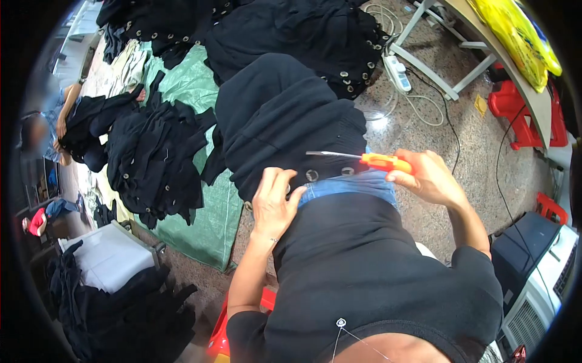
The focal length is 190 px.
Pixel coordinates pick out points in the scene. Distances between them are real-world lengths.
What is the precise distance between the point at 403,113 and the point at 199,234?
3.841 feet

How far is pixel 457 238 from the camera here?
24.9 cm

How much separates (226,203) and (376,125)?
0.751 meters

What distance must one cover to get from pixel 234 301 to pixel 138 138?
2.475 feet

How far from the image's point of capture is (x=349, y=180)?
371 millimetres

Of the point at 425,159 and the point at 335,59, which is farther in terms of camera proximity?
the point at 335,59

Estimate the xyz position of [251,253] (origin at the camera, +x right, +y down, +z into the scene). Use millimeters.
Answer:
(-90, 128, 324)

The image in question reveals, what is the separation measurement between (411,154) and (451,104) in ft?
2.321

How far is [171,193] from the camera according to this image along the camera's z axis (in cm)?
71.3

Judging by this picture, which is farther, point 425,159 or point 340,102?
point 340,102

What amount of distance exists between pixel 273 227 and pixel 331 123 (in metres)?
0.219

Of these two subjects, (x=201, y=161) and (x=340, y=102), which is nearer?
(x=340, y=102)

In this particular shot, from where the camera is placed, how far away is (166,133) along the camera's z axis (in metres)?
0.630

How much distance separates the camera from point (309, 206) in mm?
348

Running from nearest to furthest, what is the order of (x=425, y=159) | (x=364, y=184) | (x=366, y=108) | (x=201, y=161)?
1. (x=425, y=159)
2. (x=364, y=184)
3. (x=366, y=108)
4. (x=201, y=161)

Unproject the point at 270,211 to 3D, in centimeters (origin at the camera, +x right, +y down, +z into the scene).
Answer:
(-4.9, 4.5, 30.8)

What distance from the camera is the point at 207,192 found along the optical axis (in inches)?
33.15

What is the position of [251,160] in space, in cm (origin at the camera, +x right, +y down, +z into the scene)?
(-9.8, -4.9, 36.9)

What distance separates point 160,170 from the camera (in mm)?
620

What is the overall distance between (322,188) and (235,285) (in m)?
0.271

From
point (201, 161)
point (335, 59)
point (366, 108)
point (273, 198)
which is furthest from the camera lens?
point (201, 161)

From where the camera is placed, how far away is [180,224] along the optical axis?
35.68 inches

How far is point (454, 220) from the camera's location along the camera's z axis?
241 millimetres
